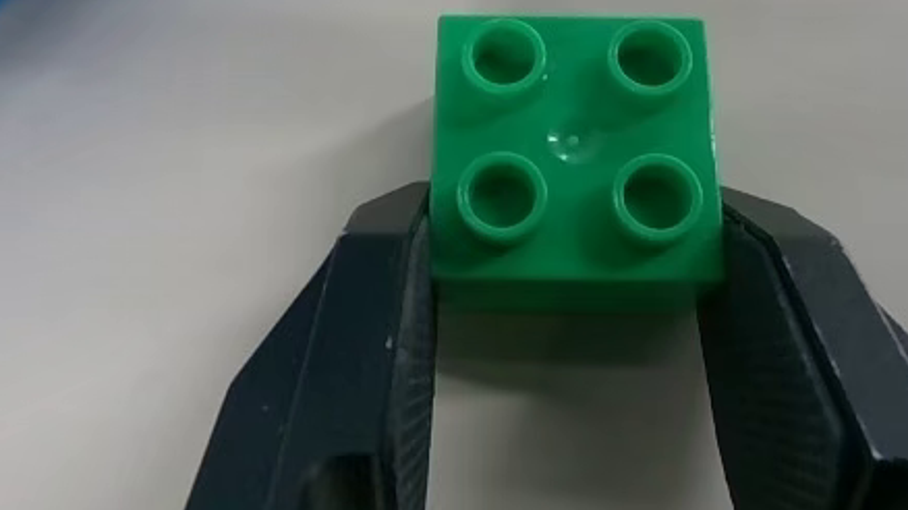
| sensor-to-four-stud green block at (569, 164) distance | 9.1 cm |
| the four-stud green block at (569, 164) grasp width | 3.1 cm |
